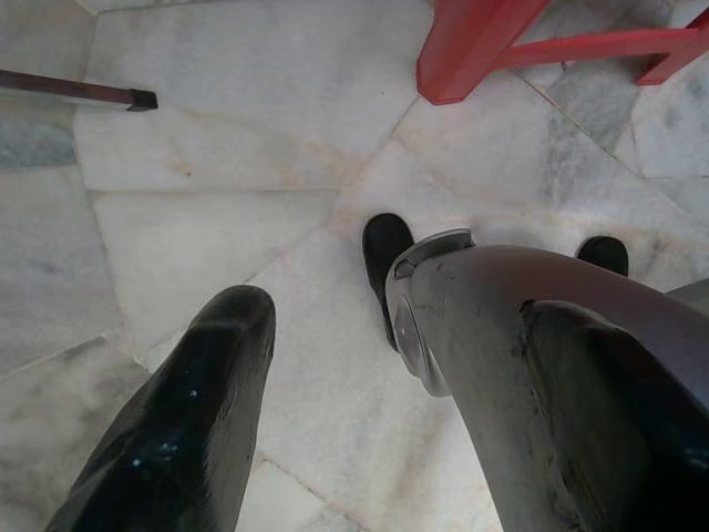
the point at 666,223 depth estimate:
0.625 m
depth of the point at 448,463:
0.648 m
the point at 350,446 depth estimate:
0.644 m
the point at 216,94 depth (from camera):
0.607 m
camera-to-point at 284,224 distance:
0.621 m
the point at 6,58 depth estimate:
0.599 m
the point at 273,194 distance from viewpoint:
0.618 m
